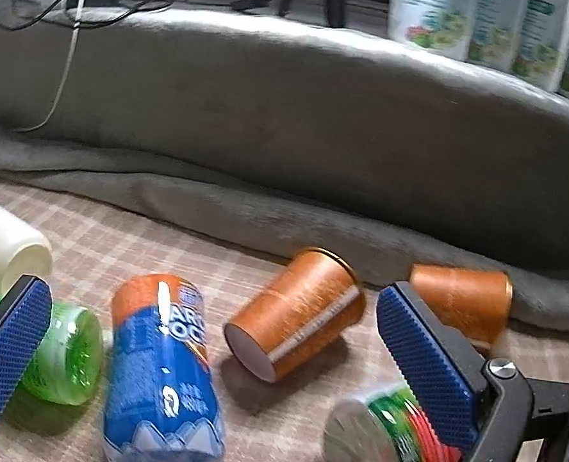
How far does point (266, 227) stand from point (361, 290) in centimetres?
12.2

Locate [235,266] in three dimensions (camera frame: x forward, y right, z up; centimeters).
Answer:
(36.3, -4.4, -3.3)

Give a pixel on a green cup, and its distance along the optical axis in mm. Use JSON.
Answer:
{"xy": [61, 352], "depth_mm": 187}

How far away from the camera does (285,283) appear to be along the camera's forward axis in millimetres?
272

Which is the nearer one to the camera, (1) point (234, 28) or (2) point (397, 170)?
(1) point (234, 28)

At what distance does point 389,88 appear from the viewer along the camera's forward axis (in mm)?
311

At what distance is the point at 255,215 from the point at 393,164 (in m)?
0.135

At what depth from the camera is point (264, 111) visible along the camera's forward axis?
34.6cm

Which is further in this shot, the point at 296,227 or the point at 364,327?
the point at 296,227

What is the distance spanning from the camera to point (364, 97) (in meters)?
0.320

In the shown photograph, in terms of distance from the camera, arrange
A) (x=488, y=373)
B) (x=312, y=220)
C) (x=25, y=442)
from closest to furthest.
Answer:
(x=488, y=373) < (x=25, y=442) < (x=312, y=220)

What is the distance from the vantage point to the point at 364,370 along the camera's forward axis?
291 millimetres

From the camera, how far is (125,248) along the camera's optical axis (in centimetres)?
35.1

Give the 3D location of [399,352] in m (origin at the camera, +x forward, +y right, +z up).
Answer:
(0.105, 0.033, -0.034)

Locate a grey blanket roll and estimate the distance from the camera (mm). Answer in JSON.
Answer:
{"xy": [305, 123], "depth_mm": 344}

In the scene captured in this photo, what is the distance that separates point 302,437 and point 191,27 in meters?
0.347

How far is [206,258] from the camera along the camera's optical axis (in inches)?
14.33

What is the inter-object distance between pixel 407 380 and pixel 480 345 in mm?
229

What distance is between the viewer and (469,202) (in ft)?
1.145
